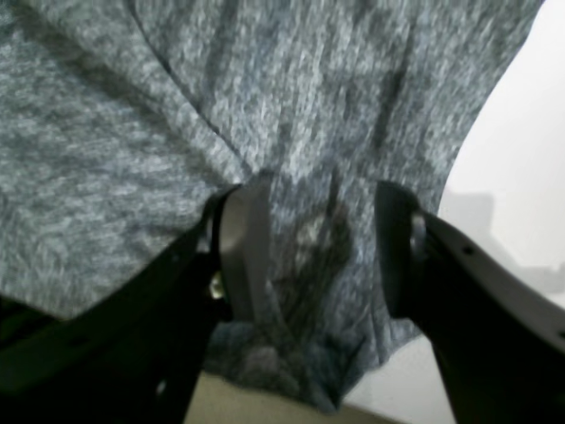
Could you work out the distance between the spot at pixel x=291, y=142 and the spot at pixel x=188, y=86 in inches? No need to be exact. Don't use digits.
two inches

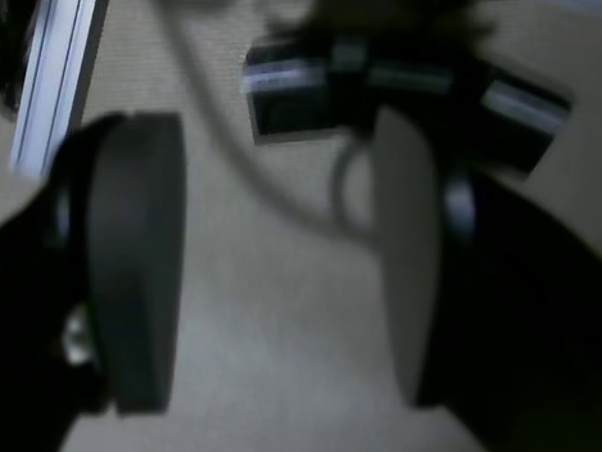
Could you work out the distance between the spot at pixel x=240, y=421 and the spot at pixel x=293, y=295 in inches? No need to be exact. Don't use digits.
two inches

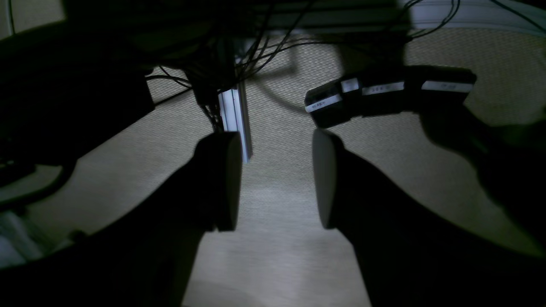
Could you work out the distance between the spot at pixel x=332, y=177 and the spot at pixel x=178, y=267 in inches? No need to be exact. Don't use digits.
two inches

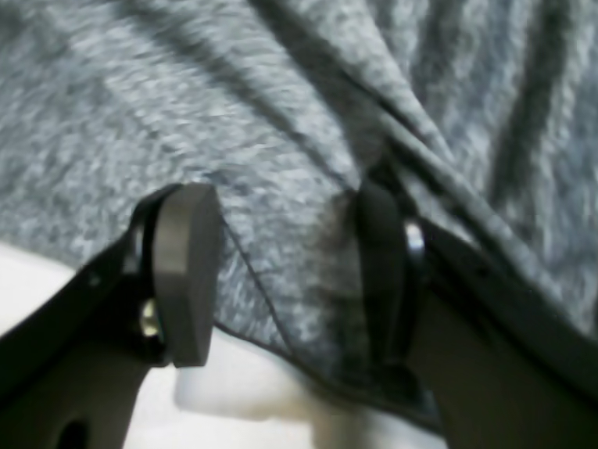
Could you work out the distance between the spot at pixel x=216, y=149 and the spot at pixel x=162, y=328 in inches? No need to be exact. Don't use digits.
two inches

